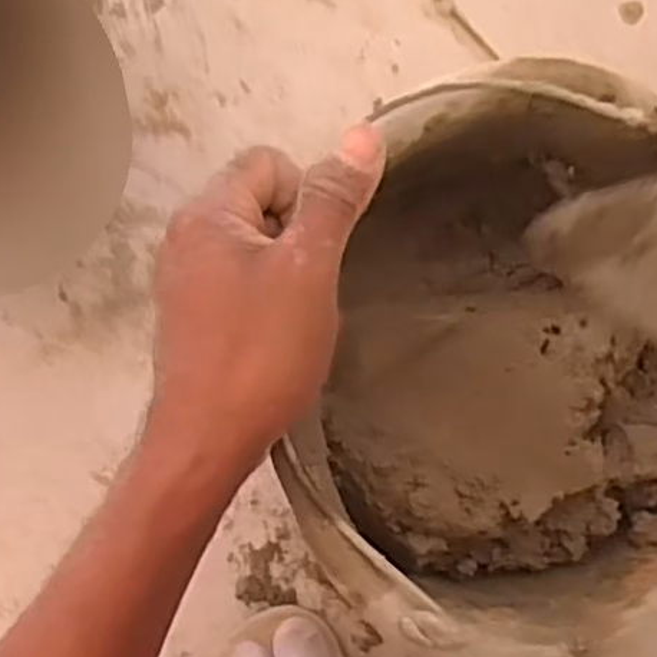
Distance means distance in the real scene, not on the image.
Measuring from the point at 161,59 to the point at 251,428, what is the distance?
0.377 meters

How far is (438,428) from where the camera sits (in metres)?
0.412

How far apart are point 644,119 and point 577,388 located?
0.382ft

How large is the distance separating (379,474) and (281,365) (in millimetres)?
114

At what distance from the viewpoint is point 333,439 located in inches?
15.90

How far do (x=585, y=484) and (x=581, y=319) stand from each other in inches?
2.93

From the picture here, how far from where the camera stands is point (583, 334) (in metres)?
0.406

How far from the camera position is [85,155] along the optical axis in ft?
1.916

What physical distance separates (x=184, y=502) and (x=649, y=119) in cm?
25.9

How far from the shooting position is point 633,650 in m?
0.545

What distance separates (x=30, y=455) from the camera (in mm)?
596

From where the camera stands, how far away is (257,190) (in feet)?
1.124

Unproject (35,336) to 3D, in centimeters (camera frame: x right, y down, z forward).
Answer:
(-19.8, 0.6, 60.1)

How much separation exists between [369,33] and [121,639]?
1.382ft

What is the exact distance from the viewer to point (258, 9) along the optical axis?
1.980 feet

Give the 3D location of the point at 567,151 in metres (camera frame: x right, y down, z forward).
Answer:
(0.107, -0.078, 0.430)

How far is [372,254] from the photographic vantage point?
1.563 feet

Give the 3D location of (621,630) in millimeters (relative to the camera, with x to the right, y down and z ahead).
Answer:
(131, 136, 404)
